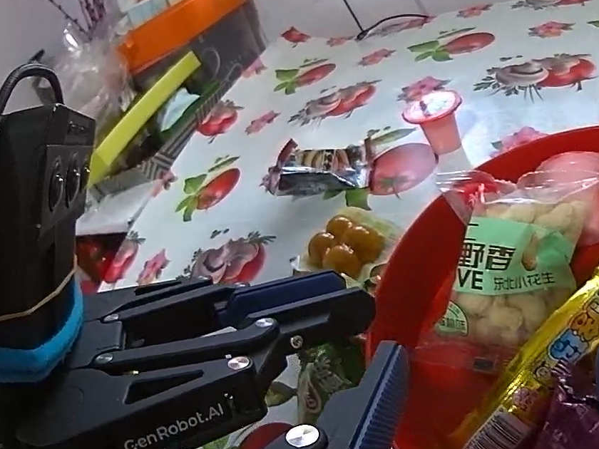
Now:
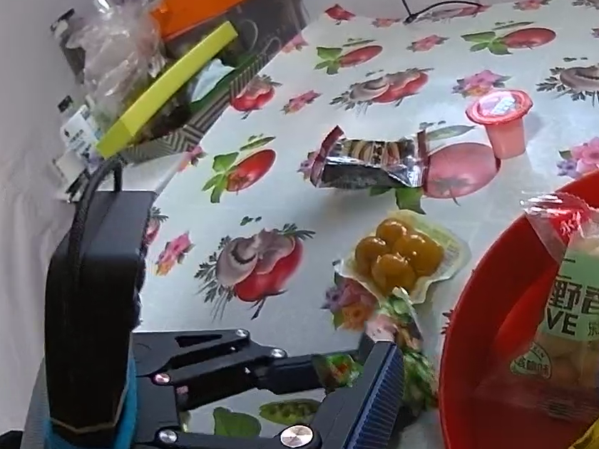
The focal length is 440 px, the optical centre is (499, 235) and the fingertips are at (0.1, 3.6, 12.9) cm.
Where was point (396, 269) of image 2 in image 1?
[342, 258]
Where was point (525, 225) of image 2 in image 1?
[442, 203]
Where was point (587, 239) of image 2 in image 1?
[489, 205]
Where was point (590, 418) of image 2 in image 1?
[508, 368]
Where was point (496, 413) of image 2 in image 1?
[428, 375]
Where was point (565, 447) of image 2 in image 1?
[482, 393]
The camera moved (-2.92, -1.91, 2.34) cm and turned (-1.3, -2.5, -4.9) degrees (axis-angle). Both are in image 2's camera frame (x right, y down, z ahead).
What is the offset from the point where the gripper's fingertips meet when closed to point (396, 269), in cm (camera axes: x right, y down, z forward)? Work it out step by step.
In image 1: (342, 258)
Lens distortion: too large to triangulate
Estimated depth ≈ 24.7 cm
Right of the camera ≈ -6.0 cm
Down from the camera ≈ 2.0 cm
Offset = (right, down, depth) − fingertips = (-6.0, 2.0, 24.7) − (0.1, 3.6, 12.9) = (-6.1, -1.6, 11.8) cm
Would closing now pinch that exact spot? no
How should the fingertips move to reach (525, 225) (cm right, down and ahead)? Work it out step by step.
In image 1: (442, 203)
Lens distortion: small
Without the rotation = (442, 203) rotated by (1.3, 2.5, 4.9) degrees = (465, 189)
Disparity in x = 465 − 525 = -60 px
Pixels from centre = 465 − 499 = -34 px
Depth = (focal length × move right − pixels from centre × move ahead) / disparity = (440 × (-2.92) − (-34) × 2.34) / (-60) = (-1284.8 − (-79.56)) / (-60) = -1205.24 / (-60) = 20.1 cm
Right of the camera = (x − centre x) × depth / focal length = (525 − 499) × 20.1 / 440 = 1.2 cm
Down from the camera = (y − centre y) × depth / focal length = (225 − 235) × 20.1 / 440 = -0.5 cm
Offset = (right, down, depth) − fingertips = (1.2, -0.5, 20.1) − (0.1, 3.6, 12.9) = (1.1, -4.1, 7.2) cm
Would closing now pinch that exact spot? no
